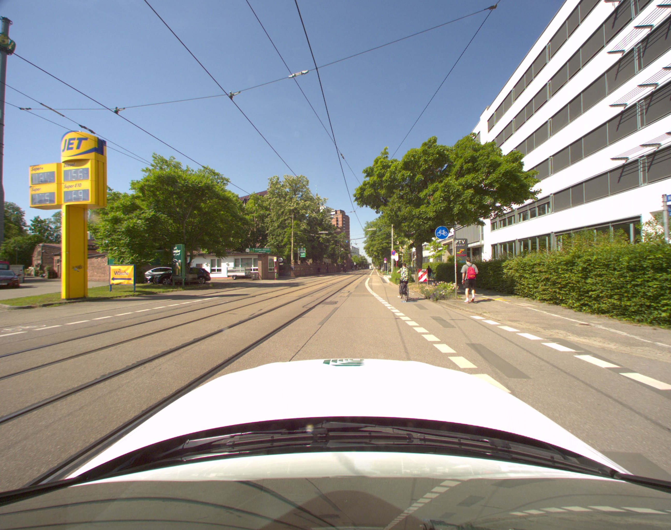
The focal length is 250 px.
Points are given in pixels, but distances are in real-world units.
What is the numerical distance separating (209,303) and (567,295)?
552 inches

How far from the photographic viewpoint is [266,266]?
112ft

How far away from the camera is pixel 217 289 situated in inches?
757

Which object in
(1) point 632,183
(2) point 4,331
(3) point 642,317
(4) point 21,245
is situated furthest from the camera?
(4) point 21,245

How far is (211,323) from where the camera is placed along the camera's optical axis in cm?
718

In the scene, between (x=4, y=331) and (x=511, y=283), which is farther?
(x=511, y=283)

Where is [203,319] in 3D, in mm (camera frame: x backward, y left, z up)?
(-7813, 4254, -1707)

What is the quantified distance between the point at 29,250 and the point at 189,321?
78.1 m

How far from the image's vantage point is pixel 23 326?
25.0 ft

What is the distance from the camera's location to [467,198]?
11.2 metres

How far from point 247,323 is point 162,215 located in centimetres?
1685

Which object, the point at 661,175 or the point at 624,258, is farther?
the point at 661,175

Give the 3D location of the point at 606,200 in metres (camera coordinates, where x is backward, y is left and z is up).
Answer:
(-15.71, -16.69, 3.90)

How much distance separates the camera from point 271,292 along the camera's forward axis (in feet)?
53.7

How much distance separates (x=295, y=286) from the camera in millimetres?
21393

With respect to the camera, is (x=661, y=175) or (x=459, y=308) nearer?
(x=459, y=308)

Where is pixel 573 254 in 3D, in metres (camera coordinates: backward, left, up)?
(-7.86, -7.30, 0.29)

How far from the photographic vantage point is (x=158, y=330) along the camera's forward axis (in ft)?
21.5

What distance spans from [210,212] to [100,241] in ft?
27.5

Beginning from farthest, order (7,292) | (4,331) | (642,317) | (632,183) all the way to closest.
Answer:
(7,292) > (632,183) > (4,331) > (642,317)

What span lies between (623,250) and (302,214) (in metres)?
51.4

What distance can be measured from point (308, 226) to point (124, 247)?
36.5 meters

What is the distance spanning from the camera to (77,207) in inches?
488
